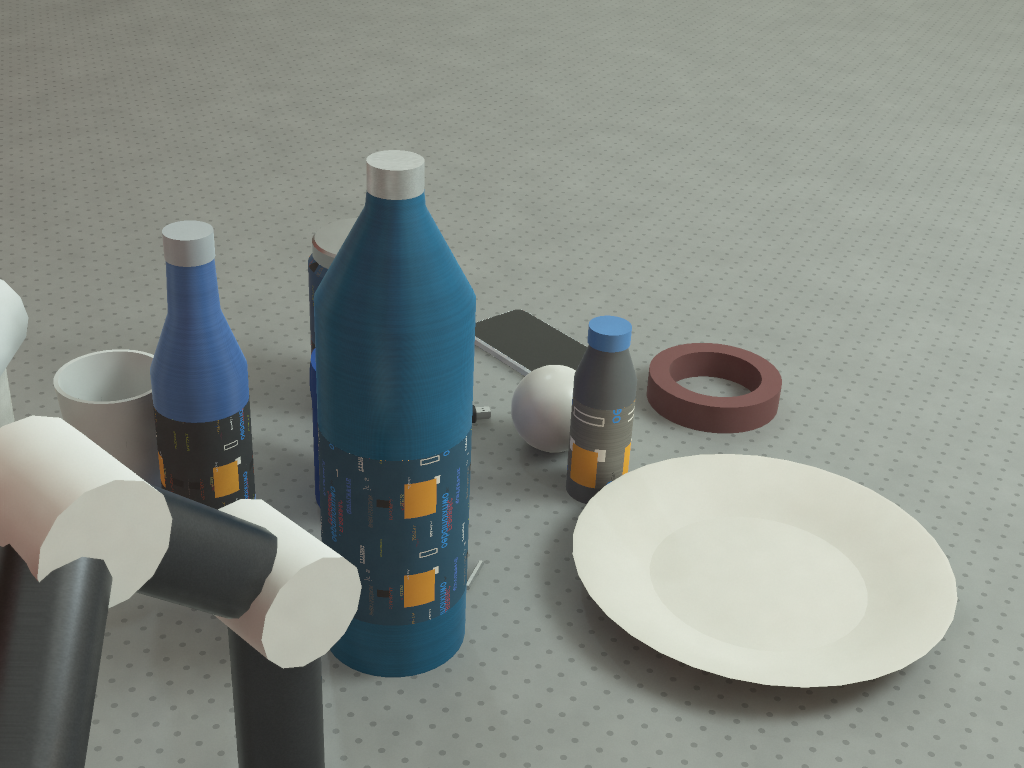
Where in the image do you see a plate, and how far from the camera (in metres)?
[764,570], 0.912 metres

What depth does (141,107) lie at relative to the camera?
169.7 centimetres

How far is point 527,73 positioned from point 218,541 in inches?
57.27

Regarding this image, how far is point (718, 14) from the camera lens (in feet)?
7.319

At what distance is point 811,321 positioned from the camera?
1.253 metres

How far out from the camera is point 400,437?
72.7cm

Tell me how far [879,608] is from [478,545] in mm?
270

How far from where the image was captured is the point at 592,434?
0.949 m

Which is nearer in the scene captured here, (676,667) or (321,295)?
(321,295)

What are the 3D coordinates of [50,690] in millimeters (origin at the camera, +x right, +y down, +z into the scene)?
(-154, 102, 449)

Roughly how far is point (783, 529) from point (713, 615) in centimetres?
11.6

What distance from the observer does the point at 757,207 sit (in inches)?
58.83

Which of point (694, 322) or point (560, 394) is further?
point (694, 322)

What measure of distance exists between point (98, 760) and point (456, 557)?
0.227m

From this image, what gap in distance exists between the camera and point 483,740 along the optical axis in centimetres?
76.8

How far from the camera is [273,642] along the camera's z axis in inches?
22.17

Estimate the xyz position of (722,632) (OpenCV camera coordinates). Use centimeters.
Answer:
(13.3, 15.7, 85.4)

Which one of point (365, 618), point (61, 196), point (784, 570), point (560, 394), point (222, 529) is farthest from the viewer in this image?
point (61, 196)
